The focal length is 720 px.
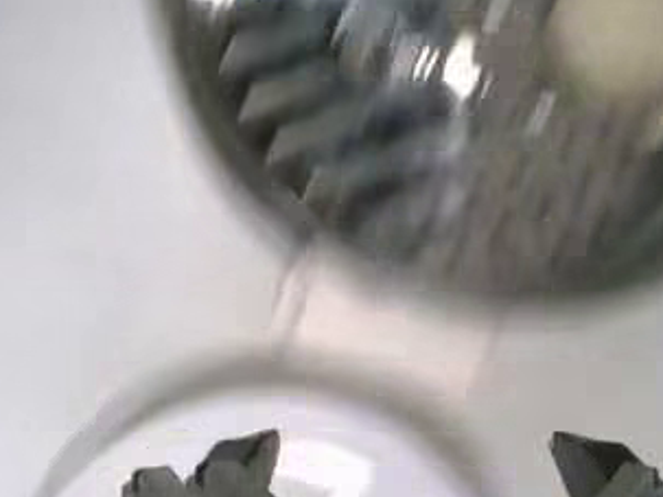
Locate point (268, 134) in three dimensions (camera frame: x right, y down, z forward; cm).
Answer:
(-2.9, -5.3, 34.1)

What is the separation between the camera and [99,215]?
470mm

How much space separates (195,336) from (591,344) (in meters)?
0.277

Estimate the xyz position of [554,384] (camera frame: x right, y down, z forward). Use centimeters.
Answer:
(15.9, 9.6, 49.6)

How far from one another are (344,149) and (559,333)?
0.799ft

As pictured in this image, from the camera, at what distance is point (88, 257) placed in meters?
0.467

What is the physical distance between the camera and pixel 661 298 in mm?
509

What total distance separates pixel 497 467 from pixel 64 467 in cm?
28.6

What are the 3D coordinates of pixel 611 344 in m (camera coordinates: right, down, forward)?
(0.203, 0.070, 0.502)

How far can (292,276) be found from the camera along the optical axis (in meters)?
0.480

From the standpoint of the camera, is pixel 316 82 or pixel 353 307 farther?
pixel 353 307

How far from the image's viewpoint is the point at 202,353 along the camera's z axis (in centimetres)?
47.1

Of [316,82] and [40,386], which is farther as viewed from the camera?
[40,386]

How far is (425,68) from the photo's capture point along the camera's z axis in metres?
0.349

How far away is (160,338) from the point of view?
0.469 meters

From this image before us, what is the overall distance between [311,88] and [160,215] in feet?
0.567

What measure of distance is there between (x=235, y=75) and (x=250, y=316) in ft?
0.606

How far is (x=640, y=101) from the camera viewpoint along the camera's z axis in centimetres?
32.4

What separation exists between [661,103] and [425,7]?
121 mm

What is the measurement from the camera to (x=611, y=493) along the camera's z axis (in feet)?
0.532

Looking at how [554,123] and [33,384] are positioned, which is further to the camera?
[33,384]
